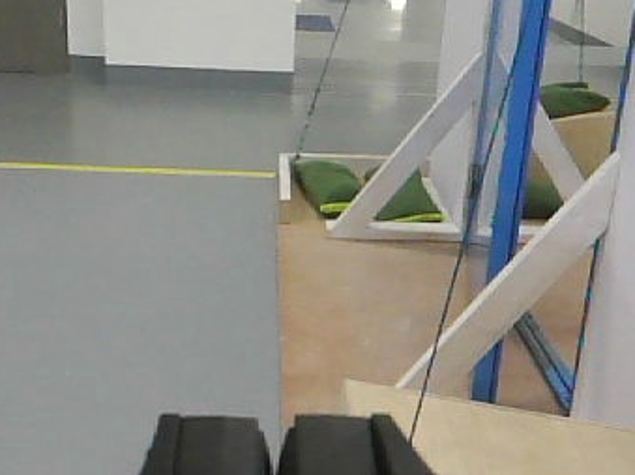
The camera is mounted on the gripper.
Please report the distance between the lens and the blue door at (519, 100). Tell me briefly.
The blue door at (519, 100) sits 1.62 metres from the camera.

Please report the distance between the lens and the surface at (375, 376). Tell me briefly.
The surface at (375, 376) sits 1.94 metres from the camera.

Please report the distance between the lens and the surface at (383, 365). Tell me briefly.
The surface at (383, 365) sits 1.98 metres from the camera.

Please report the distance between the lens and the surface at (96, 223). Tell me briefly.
The surface at (96, 223) sits 2.76 metres from the camera.

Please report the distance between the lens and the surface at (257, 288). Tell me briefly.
The surface at (257, 288) sits 2.37 metres from the camera.

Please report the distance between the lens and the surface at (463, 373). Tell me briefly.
The surface at (463, 373) sits 1.69 metres from the camera.

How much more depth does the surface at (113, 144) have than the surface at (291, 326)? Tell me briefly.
The extra depth of the surface at (113, 144) over the surface at (291, 326) is 1.41 metres.

